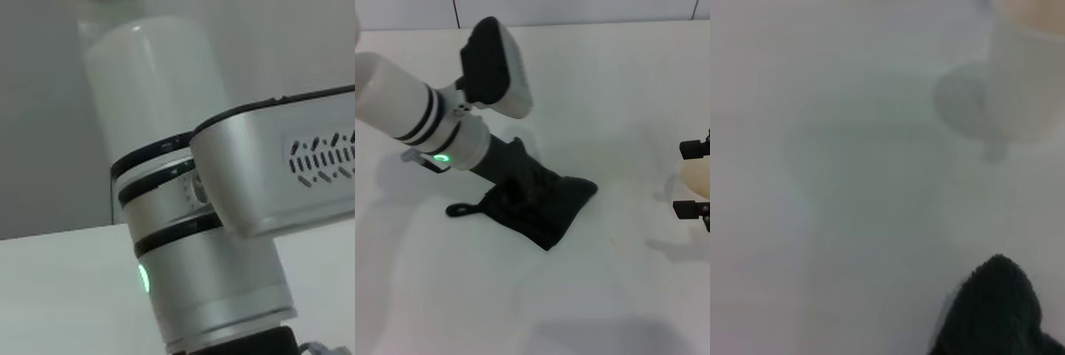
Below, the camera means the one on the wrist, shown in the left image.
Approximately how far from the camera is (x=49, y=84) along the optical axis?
1935 mm

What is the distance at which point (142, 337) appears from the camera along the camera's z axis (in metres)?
0.629

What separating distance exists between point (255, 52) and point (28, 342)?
0.911 metres

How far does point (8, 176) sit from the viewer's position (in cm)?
196.3

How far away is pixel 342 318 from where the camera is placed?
665 millimetres

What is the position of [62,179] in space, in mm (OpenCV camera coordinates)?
(-261, 4, 2030)

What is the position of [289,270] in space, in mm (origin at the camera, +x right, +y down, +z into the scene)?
(91, 76, 738)

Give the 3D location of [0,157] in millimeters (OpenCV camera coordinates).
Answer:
(-382, -44, 1939)

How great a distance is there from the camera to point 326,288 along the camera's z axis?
70.8cm

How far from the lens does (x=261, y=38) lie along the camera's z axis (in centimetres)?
142.3

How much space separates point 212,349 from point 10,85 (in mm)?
1634

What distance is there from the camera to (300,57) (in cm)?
132.2

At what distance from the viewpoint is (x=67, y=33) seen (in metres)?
1.914

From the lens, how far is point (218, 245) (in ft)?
1.089
